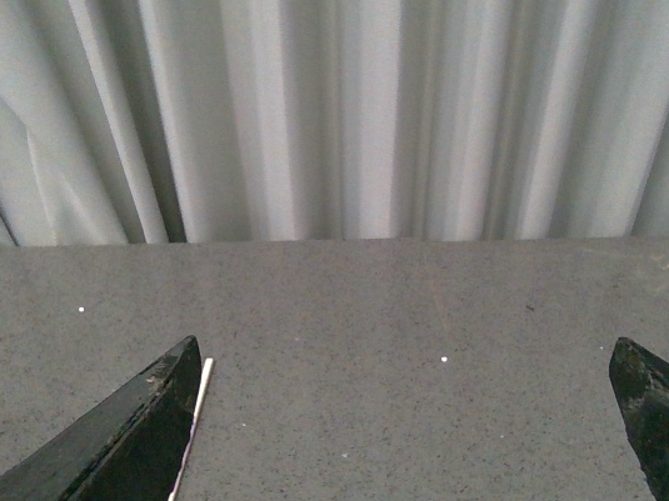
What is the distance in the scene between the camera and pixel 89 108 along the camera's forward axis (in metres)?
0.628

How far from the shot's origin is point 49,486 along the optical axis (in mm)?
64

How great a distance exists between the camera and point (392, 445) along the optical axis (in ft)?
1.357

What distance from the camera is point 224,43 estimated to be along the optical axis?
62.6 centimetres

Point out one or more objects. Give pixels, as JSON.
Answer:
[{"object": "chopstick", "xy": [191, 426]}]

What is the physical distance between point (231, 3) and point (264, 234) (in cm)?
32.5

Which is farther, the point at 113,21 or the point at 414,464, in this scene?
the point at 113,21

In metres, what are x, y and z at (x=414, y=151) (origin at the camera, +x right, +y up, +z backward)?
(0.112, 0.138, -0.687)

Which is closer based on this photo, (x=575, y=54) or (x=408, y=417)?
(x=408, y=417)

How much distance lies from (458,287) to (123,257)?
0.443 meters

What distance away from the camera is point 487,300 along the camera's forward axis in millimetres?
575

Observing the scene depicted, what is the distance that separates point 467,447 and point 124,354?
1.143 feet

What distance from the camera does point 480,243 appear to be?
2.268 feet

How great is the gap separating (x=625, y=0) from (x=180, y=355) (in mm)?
682

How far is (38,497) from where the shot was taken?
6.3 centimetres

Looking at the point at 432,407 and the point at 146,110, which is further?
the point at 146,110

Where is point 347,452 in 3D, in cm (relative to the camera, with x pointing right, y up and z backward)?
(1.0, -16.5, -41.0)

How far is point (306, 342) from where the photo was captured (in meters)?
0.525
